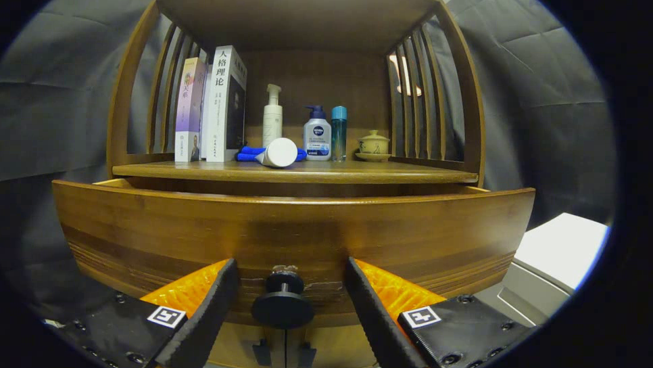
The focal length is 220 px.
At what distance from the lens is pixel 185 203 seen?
125mm

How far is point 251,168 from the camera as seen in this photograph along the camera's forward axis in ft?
0.838

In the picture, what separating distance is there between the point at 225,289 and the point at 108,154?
285mm

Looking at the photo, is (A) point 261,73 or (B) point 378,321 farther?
(A) point 261,73

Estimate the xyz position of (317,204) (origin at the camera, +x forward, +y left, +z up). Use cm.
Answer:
(13.8, 0.6, -1.5)

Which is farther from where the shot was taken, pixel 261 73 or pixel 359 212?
pixel 261 73

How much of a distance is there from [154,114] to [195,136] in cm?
9.8

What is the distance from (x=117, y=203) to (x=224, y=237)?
0.100 metres

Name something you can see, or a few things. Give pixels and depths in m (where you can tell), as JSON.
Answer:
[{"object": "small lidded cup", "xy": [373, 144], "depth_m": 0.503}, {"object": "pump bottle", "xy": [273, 117], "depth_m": 0.452}, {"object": "white tube", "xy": [278, 152], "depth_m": 0.251}, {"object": "blue cloth", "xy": [249, 154]}, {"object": "drawer", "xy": [292, 232], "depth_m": 0.139}, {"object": "shelf", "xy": [295, 172], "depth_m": 0.242}]

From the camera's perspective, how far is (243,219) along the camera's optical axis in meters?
0.133

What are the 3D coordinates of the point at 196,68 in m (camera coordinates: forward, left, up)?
(0.312, 0.240, 0.253)

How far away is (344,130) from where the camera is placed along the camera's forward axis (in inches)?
19.44

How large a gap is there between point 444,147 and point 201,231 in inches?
15.81

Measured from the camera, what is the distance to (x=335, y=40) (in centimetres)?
47.7

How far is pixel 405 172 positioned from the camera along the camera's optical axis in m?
0.291

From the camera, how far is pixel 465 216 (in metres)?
0.159

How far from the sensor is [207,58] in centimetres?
47.6

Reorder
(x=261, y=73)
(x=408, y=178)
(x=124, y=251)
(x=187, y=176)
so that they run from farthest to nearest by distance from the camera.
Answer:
(x=261, y=73) → (x=408, y=178) → (x=187, y=176) → (x=124, y=251)
